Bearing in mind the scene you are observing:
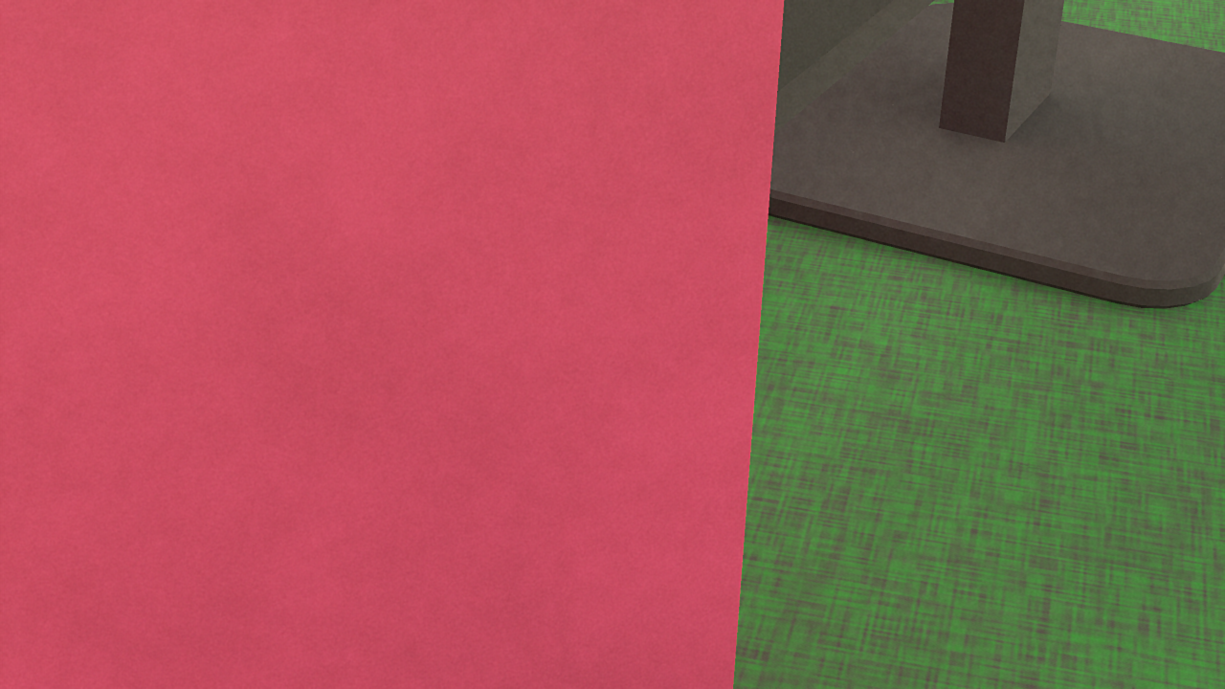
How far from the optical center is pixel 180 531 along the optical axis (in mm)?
281

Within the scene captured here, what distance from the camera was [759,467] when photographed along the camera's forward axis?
20.27 inches

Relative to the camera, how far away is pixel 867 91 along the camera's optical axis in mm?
724

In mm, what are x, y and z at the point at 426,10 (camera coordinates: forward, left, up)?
(255, 25, 45)

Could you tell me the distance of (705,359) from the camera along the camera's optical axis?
0.979ft

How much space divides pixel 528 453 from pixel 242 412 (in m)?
0.05

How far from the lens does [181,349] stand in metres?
0.27

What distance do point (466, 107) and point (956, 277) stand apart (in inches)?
14.74

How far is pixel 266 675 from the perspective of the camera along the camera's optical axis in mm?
299

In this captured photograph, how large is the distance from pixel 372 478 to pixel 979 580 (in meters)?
0.23

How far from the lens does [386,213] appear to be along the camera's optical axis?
10.52 inches

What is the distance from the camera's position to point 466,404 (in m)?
0.29

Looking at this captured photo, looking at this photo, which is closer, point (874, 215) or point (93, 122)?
point (93, 122)

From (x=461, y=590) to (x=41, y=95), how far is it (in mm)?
106

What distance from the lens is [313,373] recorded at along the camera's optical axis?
0.28 m

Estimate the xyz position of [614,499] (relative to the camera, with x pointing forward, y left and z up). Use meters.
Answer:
(0.306, 0.000, -0.025)

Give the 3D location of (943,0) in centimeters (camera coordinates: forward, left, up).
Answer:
(84.5, -14.7, 15.3)

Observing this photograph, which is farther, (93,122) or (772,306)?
(772,306)

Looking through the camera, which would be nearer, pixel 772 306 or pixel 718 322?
pixel 718 322

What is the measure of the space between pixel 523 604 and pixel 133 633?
0.06 m

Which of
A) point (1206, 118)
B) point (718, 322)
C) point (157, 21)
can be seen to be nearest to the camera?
point (157, 21)

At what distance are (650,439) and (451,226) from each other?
0.05 meters

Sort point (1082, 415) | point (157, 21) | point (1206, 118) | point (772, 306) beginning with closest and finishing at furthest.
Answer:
point (157, 21) < point (1082, 415) < point (772, 306) < point (1206, 118)
